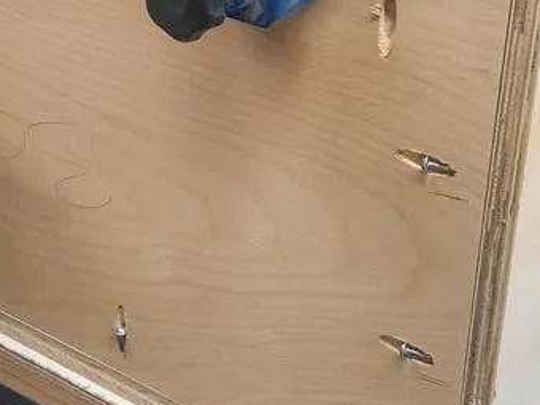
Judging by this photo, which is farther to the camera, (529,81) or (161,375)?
(161,375)

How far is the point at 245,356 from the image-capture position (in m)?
0.72

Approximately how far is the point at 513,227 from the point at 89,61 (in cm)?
28

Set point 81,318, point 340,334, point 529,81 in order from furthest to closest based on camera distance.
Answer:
point 81,318, point 340,334, point 529,81

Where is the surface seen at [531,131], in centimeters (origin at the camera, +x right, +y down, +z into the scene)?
(12, -3, 55)

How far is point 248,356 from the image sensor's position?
2.34ft

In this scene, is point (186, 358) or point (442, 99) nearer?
point (442, 99)

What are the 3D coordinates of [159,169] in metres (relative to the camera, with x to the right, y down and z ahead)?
(-0.07, -0.02, 0.71)

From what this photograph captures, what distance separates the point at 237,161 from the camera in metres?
0.67

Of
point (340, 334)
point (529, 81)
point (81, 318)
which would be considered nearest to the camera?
point (529, 81)

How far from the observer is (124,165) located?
0.72 metres

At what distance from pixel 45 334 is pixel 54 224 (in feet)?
0.33

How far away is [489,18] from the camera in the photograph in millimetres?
531

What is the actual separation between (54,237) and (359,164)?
265 millimetres

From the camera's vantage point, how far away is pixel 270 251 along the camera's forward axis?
2.22ft

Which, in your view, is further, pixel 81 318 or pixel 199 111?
pixel 81 318

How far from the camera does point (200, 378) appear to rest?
2.47ft

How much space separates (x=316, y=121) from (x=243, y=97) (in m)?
0.05

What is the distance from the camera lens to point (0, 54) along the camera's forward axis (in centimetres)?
75

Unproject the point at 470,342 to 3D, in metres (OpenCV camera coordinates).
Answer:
(0.10, 0.07, 0.61)

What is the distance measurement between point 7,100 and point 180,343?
7.9 inches

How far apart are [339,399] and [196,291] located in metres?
0.11

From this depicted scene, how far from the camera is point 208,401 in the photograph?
757 mm
